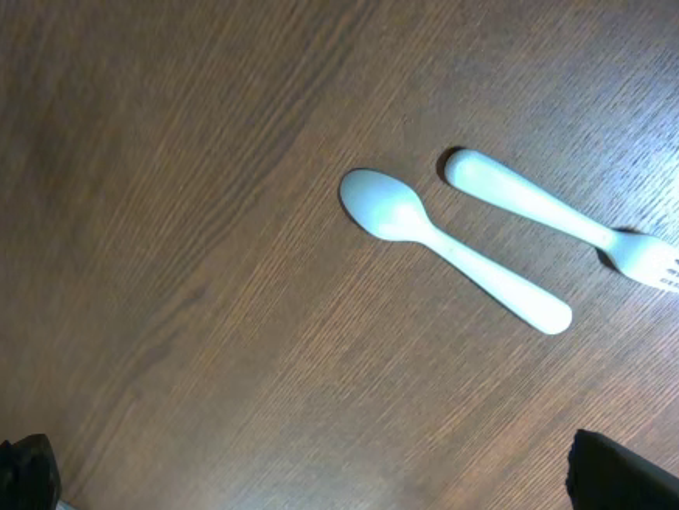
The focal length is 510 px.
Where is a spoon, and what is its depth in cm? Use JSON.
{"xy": [383, 202], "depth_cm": 28.2}
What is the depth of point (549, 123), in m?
0.269
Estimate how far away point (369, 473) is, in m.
0.359
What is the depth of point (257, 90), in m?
0.279
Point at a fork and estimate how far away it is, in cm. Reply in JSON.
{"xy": [644, 257], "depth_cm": 27.7}
